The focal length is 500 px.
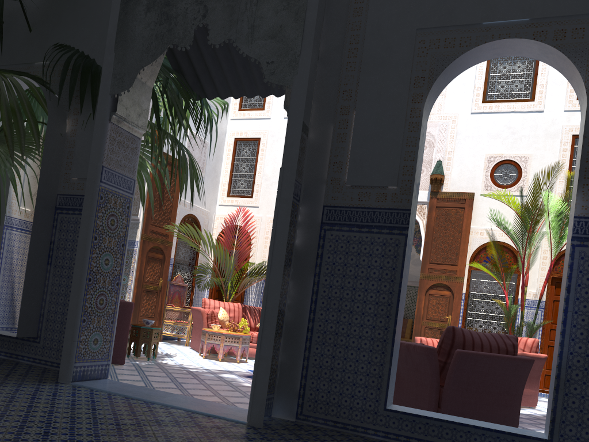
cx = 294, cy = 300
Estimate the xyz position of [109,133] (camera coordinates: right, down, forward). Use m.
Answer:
(-1.03, -0.93, 2.80)

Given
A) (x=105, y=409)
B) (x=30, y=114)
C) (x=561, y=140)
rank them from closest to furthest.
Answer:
(x=105, y=409), (x=30, y=114), (x=561, y=140)

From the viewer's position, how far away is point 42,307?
3.23m

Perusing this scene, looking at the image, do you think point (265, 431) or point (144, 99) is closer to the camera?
point (265, 431)

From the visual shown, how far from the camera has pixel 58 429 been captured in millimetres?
1871

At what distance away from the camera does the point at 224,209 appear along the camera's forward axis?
8142mm

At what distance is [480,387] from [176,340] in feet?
17.5

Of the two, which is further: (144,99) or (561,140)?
(561,140)

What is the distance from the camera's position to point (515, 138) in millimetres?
6609

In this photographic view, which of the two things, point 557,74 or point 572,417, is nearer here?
point 572,417

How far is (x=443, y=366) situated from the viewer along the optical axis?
116 inches

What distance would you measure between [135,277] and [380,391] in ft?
16.0

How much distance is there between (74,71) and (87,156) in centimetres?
53

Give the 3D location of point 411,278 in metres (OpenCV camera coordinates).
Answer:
(2.15, -0.40, 9.25)

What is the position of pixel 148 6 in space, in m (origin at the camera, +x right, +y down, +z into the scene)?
(-0.79, -1.59, 2.72)

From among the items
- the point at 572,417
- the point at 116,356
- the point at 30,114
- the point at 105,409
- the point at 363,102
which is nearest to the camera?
the point at 572,417

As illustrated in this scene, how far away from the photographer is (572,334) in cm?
213

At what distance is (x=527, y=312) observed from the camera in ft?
21.0

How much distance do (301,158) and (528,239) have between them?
3.89 meters

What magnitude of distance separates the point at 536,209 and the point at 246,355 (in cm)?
384

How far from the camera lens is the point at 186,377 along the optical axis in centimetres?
408

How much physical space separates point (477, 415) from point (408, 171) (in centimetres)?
148

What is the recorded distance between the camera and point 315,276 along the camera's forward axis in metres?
2.56
